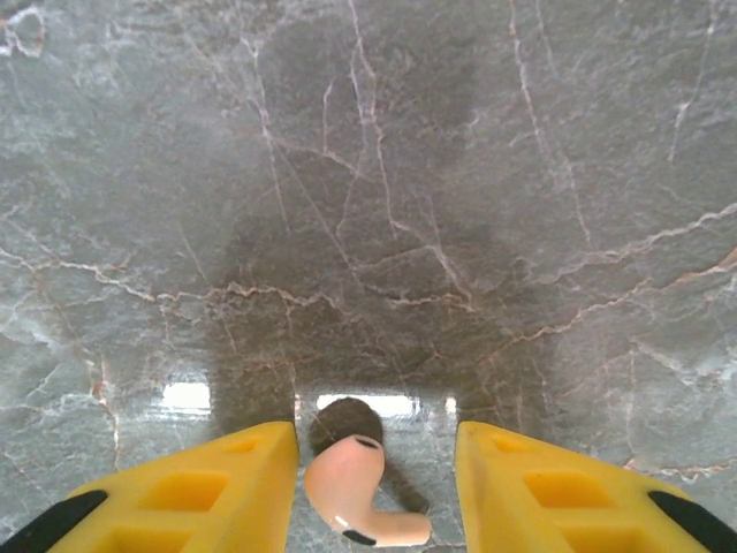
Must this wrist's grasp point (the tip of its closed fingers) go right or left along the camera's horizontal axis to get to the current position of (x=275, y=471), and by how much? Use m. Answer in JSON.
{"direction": "left", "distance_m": 0.017}

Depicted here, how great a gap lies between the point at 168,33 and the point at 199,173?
21 mm

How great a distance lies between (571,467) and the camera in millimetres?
70

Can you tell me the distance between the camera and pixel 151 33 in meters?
0.066

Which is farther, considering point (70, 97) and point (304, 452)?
point (304, 452)

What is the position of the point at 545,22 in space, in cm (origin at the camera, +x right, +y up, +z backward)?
(2.5, 3.7, -6.6)

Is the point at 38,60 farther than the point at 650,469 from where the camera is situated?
No

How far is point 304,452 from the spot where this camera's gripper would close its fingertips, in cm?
1.5

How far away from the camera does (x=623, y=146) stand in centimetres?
7.2

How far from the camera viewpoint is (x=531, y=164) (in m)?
0.073

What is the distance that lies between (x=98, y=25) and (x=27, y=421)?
0.077 meters

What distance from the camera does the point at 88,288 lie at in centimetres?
8.0

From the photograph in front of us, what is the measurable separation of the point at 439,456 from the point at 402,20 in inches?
3.20

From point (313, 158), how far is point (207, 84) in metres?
0.019

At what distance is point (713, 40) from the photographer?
2.63 inches

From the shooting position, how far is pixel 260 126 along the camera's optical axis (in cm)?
7.1

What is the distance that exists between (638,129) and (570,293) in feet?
0.095

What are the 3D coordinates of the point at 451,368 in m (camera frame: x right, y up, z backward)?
(0.015, -0.018, -0.086)

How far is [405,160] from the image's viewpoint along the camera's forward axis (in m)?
0.073

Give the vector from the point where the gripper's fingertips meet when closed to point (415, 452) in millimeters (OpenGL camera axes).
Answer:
(8, -2, 0)

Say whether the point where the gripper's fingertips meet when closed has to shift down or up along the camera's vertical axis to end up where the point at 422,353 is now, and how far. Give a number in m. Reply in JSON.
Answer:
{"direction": "up", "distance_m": 0.020}

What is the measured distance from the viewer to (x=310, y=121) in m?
0.071

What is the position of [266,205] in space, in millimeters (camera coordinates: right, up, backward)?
(-18, 11, -75)

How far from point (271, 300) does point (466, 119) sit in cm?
4.5

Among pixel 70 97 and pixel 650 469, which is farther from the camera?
pixel 650 469
